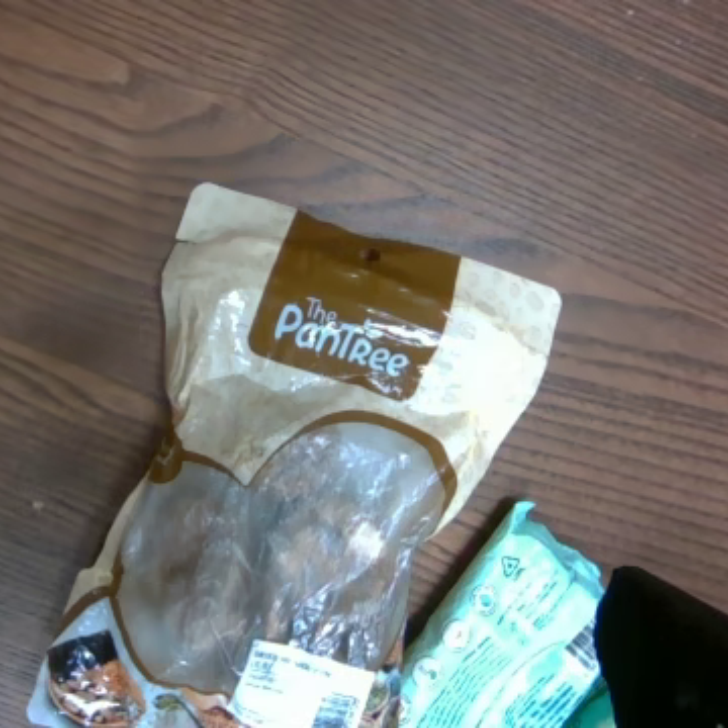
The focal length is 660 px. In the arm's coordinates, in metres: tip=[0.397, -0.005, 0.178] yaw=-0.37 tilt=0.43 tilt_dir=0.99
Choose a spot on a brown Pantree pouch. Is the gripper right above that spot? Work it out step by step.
Brown Pantree pouch: at (358, 344)
Going straight down, the gripper lands at: (228, 442)
Gap right in the picture ≈ 0.050 m
Gap up in the picture ≈ 0.035 m
Picture right, in the arm's axes = (cos(yaw), sin(yaw)) = (cos(-0.37), sin(-0.37)) = (0.932, -0.362)
Picture up, in the arm's axes = (-sin(yaw), cos(yaw)) = (0.362, 0.932)
Move = gap right * picture right + gap up * picture up = 0.050 * (0.932, -0.362) + 0.035 * (0.362, 0.932) = (0.059, 0.015) m
New position = tip + move = (0.397, -0.005) + (0.059, 0.015) = (0.456, 0.010) m
Length of the move = sqrt(0.059^2 + 0.015^2) = 0.061 m
Lined up (within 0.02 m)? 0.061 >= 0.02, so no
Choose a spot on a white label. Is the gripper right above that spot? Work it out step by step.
White label: at (300, 690)
Going straight down, the gripper lands at: (228, 442)
Gap right in the picture ≈ 0.027 m
Gap up in the picture ≈ -0.096 m
Picture right, in the arm's axes = (cos(yaw), sin(yaw)) = (cos(-0.37), sin(-0.37)) = (0.932, -0.362)
Picture up, in the arm's axes = (-sin(yaw), cos(yaw)) = (0.362, 0.932)
Move = gap right * picture right + gap up * picture up = 0.027 * (0.932, -0.362) + (-0.096) * (0.362, 0.932) = (-0.010, -0.099) m
New position = tip + move = (0.397, -0.005) + (-0.010, -0.099) = (0.387, -0.104) m
Length of the move = sqrt((-0.010)^2 + (-0.099)^2) = 0.100 m
Lined up (within 0.02 m)? 0.100 >= 0.02, so no
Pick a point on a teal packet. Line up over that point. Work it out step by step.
Teal packet: at (502, 666)
Going straight down, the gripper lands at: (228, 442)
Gap right in the picture ≈ 0.114 m
Gap up in the picture ≈ -0.096 m
Picture right, in the arm's axes = (cos(yaw), sin(yaw)) = (cos(-0.37), sin(-0.37)) = (0.932, -0.362)
Picture up, in the arm's axes = (-sin(yaw), cos(yaw)) = (0.362, 0.932)
Move = gap right * picture right + gap up * picture up = 0.114 * (0.932, -0.362) + (-0.096) * (0.362, 0.932) = (0.071, -0.131) m
New position = tip + move = (0.397, -0.005) + (0.071, -0.131) = (0.468, -0.136) m
Length of the move = sqrt(0.071^2 + (-0.131)^2) = 0.149 m
Lined up already (within 0.02 m)? 0.149 >= 0.02, so no
